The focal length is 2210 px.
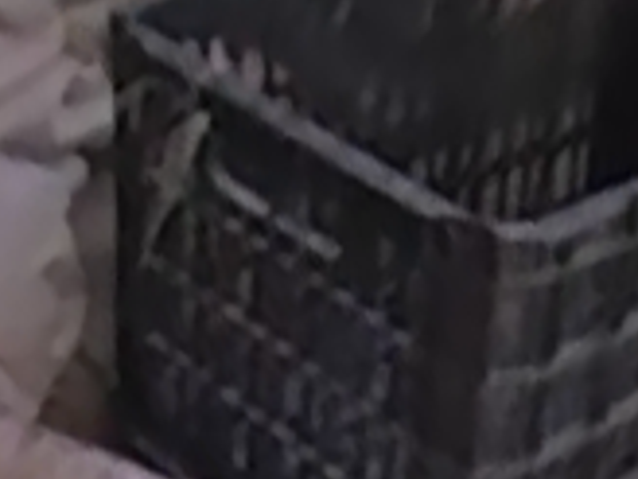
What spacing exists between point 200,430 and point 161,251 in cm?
13.6

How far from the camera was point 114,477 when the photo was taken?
4.340 ft

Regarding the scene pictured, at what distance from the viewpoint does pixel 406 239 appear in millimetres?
1172

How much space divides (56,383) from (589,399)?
18.29 inches

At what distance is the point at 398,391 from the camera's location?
1.231m

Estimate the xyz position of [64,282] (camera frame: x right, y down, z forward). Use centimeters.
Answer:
(-17.8, 3.0, 154.0)

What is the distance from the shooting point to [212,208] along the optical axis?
1.298 meters

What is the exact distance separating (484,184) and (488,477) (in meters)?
0.536

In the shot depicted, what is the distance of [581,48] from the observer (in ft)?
5.420

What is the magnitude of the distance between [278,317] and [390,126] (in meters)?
0.291

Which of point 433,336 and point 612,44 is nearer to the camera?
point 433,336

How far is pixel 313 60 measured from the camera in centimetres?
149.7

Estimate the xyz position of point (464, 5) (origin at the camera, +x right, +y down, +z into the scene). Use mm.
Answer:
(102, -164, 1547)

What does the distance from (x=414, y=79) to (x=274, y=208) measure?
1.067ft

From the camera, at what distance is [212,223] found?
4.287 feet

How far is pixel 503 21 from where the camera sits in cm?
158.4

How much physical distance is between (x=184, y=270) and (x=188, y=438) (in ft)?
0.433

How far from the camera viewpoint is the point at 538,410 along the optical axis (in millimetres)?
1166

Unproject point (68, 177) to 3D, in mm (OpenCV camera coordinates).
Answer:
(-195, -48, 1711)
